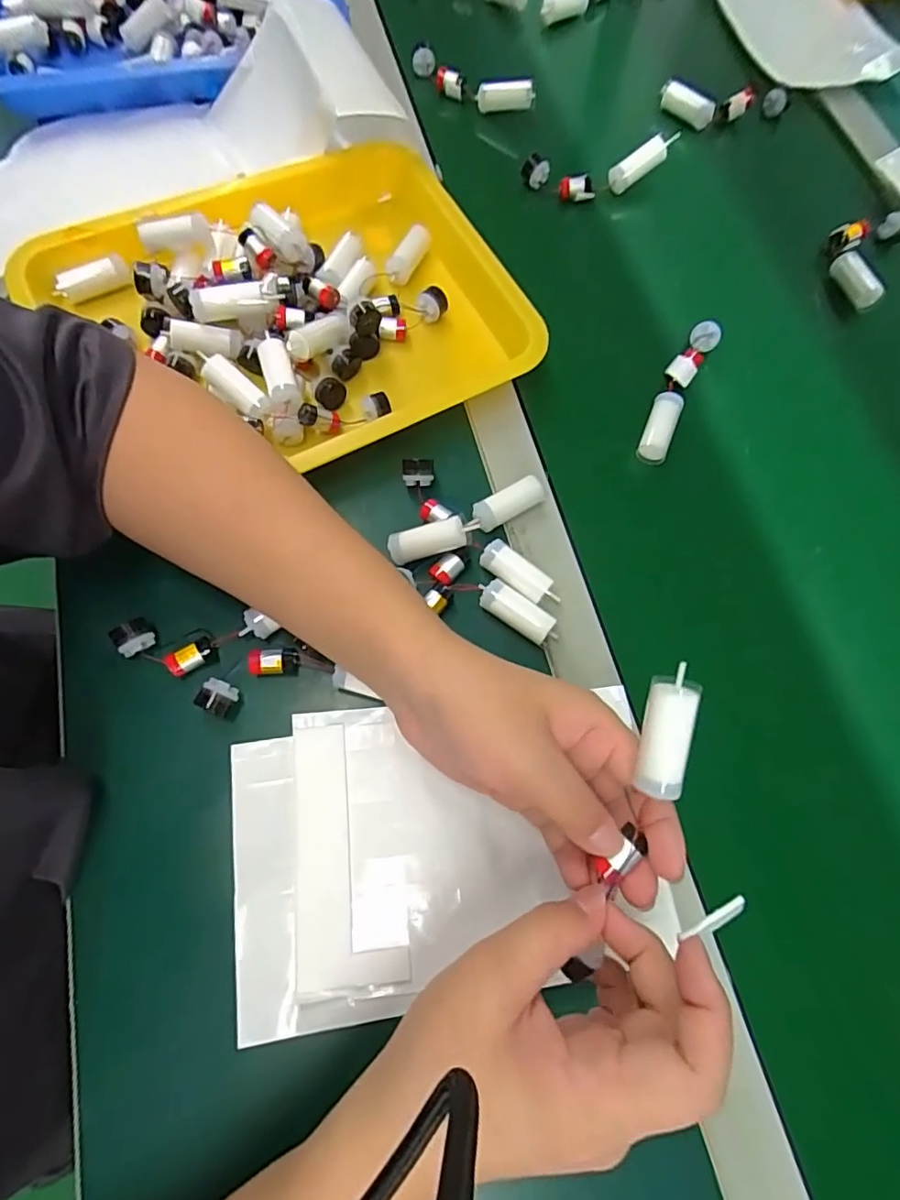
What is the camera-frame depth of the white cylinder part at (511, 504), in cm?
38.4
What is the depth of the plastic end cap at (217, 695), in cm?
33.1
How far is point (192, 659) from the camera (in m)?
0.334
